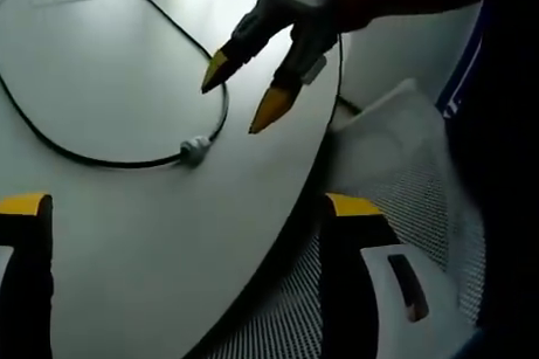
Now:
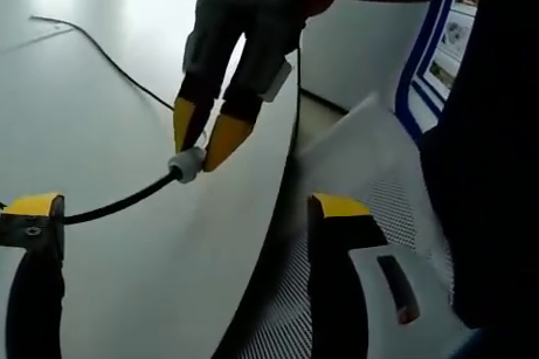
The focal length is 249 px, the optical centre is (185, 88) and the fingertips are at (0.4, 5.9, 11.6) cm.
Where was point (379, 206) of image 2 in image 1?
[412, 182]
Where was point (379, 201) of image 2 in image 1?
[413, 178]
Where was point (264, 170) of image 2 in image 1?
[303, 140]
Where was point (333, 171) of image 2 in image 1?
[370, 146]
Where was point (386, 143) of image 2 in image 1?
[420, 122]
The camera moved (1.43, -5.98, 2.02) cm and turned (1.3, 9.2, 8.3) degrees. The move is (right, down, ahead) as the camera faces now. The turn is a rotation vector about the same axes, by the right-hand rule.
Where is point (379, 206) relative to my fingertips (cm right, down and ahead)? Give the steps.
Same point in image 1: (412, 182)
Lens distortion: too large to triangulate
Estimated depth ≈ 18.6 cm
Right of the camera ≈ 21.1 cm
Down from the camera ≈ 12.8 cm
Offset = (right, down, depth) - fingertips = (21.1, 12.8, 18.6) - (0.4, 5.9, 11.6) = (20.7, 6.9, 7.0) cm
If I closed now, would that point be between the fingertips? no
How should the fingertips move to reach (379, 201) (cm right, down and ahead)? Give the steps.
Same point in image 1: (413, 178)
Lens distortion: too large to triangulate
Estimated depth ≈ 19.0 cm
Right of the camera ≈ 21.3 cm
Down from the camera ≈ 12.5 cm
Offset = (right, down, depth) - fingertips = (21.3, 12.5, 19.0) - (0.4, 5.9, 11.6) = (20.9, 6.6, 7.4) cm
If I closed now, would that point be between the fingertips? no
